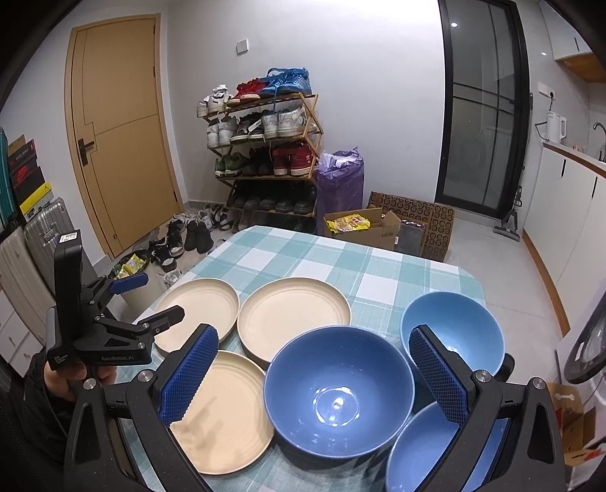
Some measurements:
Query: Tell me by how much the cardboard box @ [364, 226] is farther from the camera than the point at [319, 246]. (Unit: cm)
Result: About 37.3 cm
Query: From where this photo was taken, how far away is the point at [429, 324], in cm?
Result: About 33.7 cm
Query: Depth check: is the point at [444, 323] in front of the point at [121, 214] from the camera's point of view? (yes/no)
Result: Yes
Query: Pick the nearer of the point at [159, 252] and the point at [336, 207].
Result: The point at [336, 207]
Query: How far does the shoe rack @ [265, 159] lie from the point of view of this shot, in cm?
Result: About 119.8 cm
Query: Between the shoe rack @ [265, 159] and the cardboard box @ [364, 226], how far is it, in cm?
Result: About 68.1 cm
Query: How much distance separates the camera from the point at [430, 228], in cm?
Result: About 114.1 cm
